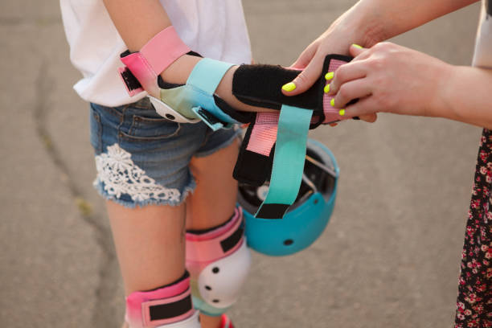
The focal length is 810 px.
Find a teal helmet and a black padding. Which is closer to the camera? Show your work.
Teal helmet: at (299, 212), depth ≈ 156.7 cm
Black padding: at (272, 84), depth ≈ 112.5 cm
Depths: 112.5 < 156.7
Closer to the camera: black padding
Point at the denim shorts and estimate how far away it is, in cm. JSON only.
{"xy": [148, 153], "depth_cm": 132.9}
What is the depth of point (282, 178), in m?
1.125
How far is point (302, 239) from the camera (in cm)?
162.0
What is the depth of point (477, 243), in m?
1.160
